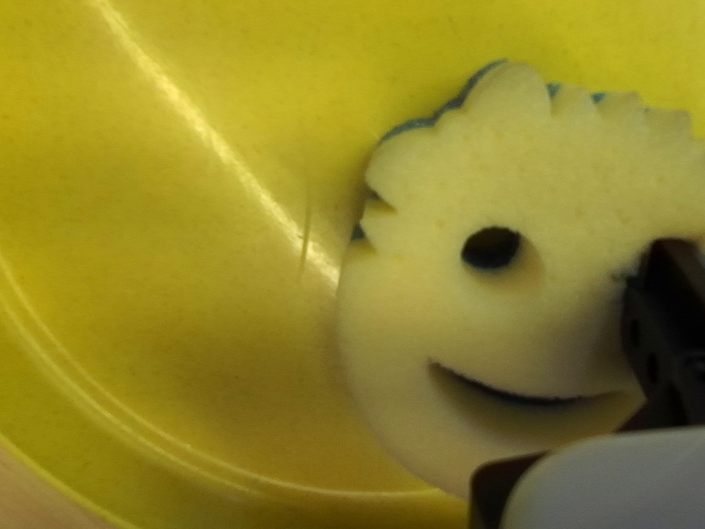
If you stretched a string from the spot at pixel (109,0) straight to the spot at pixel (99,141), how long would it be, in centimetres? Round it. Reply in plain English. Somewhere around 3 cm.
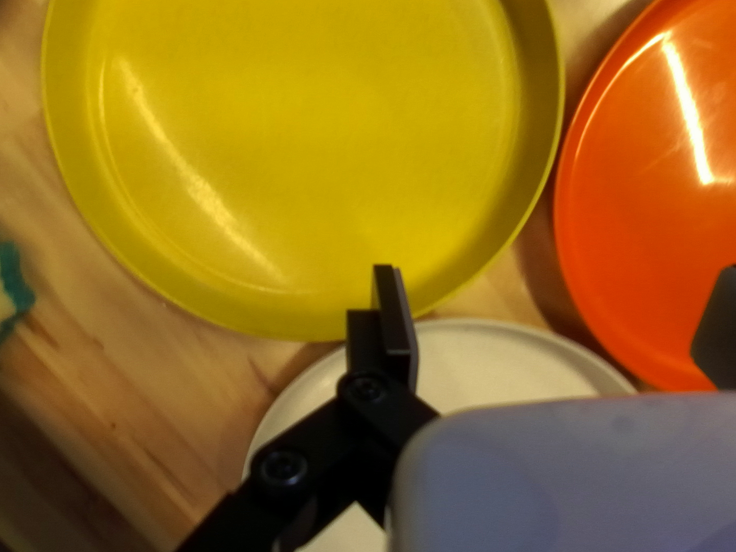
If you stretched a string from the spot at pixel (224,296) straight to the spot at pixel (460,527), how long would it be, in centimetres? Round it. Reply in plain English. Somewhere around 25 cm.
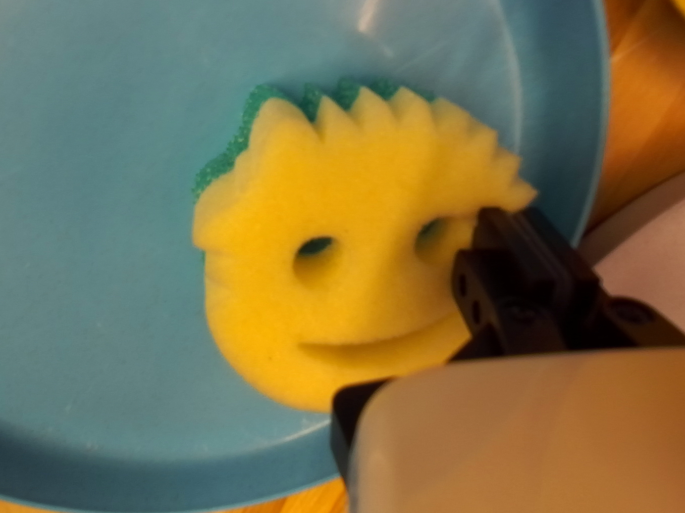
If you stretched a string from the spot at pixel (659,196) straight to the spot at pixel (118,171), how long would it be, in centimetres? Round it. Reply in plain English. Somewhere around 19 cm.
